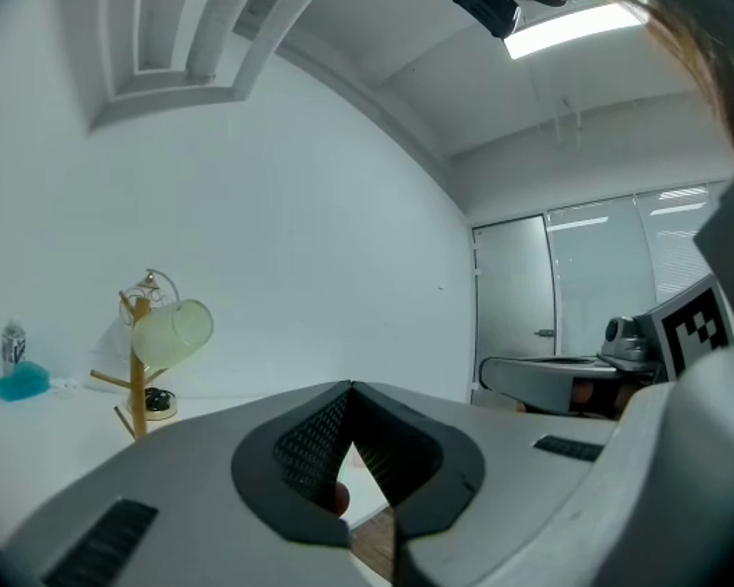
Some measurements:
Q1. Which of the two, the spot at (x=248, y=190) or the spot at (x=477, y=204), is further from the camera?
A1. spot at (x=477, y=204)

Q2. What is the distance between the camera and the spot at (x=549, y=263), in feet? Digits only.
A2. 6.3

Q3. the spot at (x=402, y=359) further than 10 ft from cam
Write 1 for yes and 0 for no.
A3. 0

